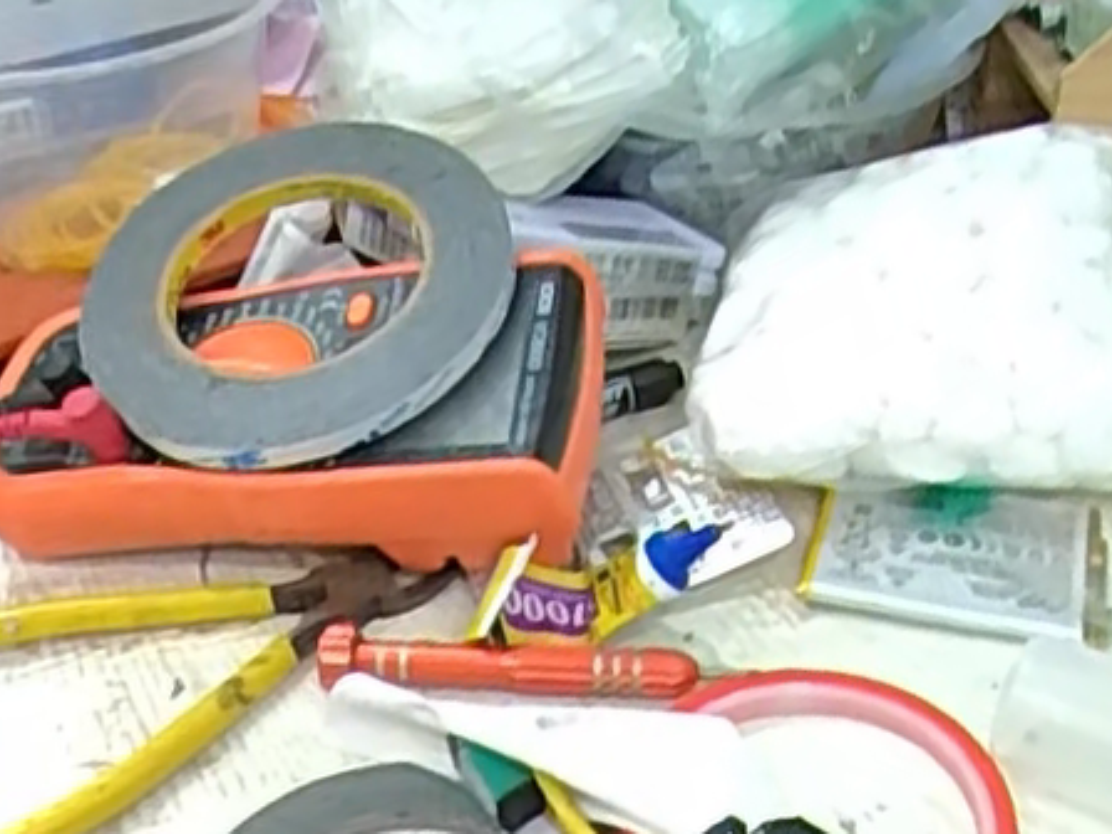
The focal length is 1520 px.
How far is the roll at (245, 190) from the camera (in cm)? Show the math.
Edges: (81, 298), (513, 295)
Physical size ≈ 12.6 cm
Apparent size = √((513 − 81)² + (298 − 295)²) = 432 px
Distance from the camera = focal length × physical size ÷ apparent size = 1520 × 12.6 ÷ 432 = 44.3 cm
